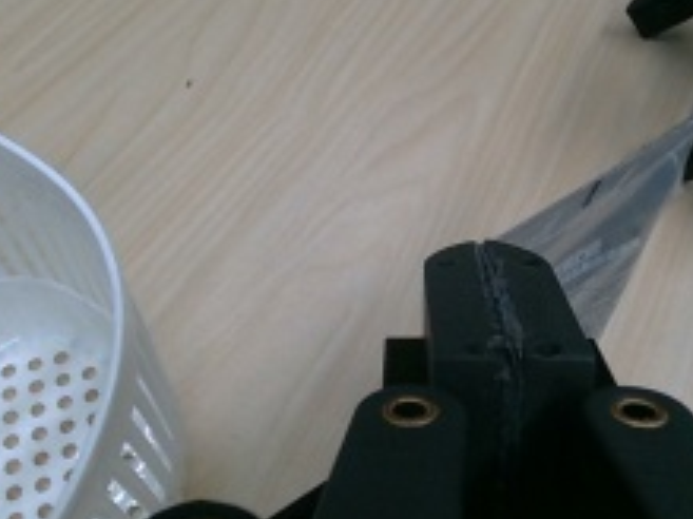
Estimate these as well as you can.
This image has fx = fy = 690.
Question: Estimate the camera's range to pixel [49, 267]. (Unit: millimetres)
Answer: Somewhere near 219 millimetres.

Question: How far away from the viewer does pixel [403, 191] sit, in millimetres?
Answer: Depth: 290 millimetres.

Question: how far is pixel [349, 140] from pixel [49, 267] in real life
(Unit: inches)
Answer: Straight line: 5.4 inches.

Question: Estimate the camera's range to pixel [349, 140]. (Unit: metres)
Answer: It's about 0.304 metres away.

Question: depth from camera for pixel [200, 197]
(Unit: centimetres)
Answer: Depth: 28.8 centimetres.

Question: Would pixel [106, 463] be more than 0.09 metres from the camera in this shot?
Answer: Yes.

